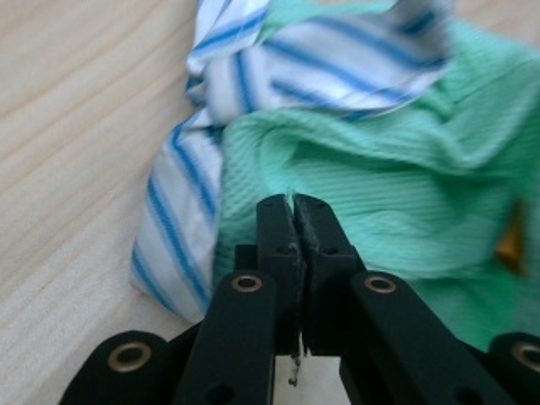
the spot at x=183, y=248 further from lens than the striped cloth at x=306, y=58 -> no
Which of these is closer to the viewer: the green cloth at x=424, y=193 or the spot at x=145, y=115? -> the green cloth at x=424, y=193
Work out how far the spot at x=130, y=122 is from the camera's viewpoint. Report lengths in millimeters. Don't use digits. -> one hundred thirty-seven millimetres
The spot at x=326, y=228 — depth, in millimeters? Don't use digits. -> eighty-five millimetres
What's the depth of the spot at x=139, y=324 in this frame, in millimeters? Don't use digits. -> one hundred eleven millimetres
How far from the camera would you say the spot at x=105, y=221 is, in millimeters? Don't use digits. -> one hundred twenty-two millimetres
